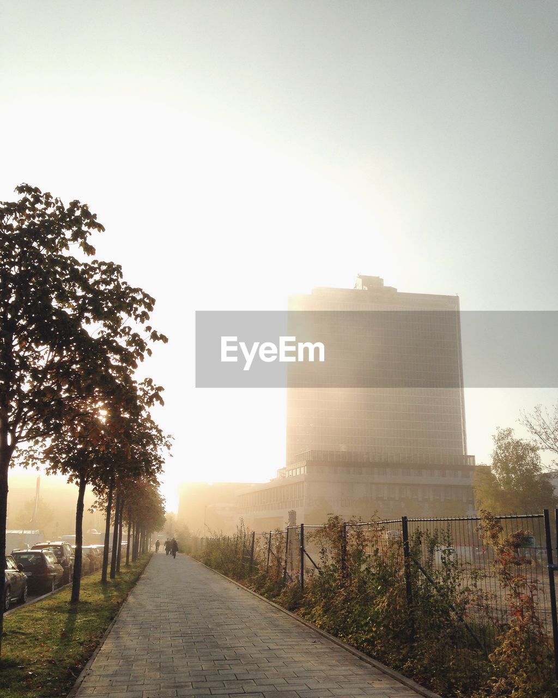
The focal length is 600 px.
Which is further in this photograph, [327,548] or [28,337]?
[327,548]

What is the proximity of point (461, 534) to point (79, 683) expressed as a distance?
19.4 ft

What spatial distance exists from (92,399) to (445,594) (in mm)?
6263

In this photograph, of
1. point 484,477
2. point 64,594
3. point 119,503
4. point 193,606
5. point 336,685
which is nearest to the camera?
point 336,685

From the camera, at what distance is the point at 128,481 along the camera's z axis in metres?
24.5

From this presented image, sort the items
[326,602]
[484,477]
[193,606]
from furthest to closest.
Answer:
[484,477], [193,606], [326,602]

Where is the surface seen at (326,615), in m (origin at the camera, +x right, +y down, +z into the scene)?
(0.97, 5.49, 12.37)

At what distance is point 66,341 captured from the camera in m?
8.79

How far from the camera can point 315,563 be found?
14.8 metres

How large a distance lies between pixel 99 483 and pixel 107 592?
3579 mm

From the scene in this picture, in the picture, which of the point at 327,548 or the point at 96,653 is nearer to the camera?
the point at 96,653

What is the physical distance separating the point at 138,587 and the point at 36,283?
17.5 m

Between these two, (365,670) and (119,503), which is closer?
(365,670)

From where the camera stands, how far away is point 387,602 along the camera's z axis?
9656mm

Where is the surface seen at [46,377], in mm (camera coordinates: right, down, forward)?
(-3570, 439, 9227)

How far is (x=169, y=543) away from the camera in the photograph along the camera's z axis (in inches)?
2514

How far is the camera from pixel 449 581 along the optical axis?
28.7ft

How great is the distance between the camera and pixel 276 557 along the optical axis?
775 inches

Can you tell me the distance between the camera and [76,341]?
8.76 meters

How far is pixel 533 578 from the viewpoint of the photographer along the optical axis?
23.1 feet

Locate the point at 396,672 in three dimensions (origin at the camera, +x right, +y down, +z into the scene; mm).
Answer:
(1605, 4414, 8211)

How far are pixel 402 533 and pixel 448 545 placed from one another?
1.28m

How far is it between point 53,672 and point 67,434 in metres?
4.42
